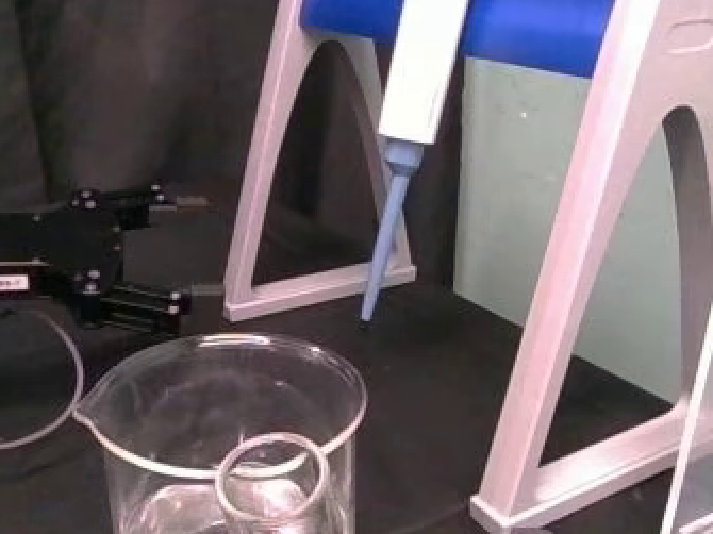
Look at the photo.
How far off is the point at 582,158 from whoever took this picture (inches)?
~14.0 inches.
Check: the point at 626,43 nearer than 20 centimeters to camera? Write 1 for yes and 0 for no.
0
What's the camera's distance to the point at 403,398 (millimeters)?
~519 millimeters.
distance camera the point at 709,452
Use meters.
~0.369 meters.
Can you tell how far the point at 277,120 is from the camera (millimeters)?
~573 millimeters.
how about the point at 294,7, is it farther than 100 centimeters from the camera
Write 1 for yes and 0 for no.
0
